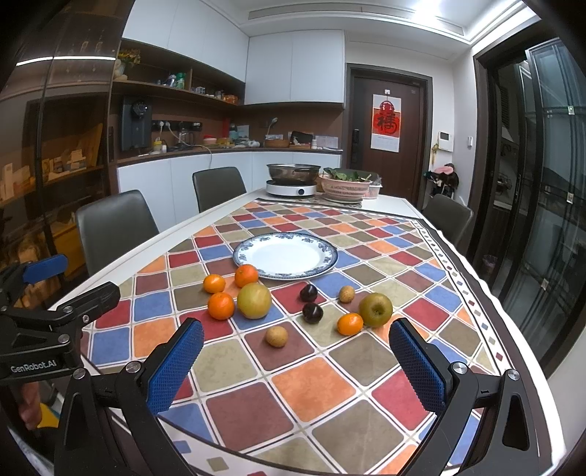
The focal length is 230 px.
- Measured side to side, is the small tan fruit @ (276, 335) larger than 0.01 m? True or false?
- true
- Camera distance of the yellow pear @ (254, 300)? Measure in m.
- About 0.29 m from the camera.
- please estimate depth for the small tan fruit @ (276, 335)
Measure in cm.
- The depth is 25 cm.
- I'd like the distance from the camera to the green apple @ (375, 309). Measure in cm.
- Estimated at 28 cm.
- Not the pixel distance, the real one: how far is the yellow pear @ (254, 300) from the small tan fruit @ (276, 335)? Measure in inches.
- That's roughly 2 in.
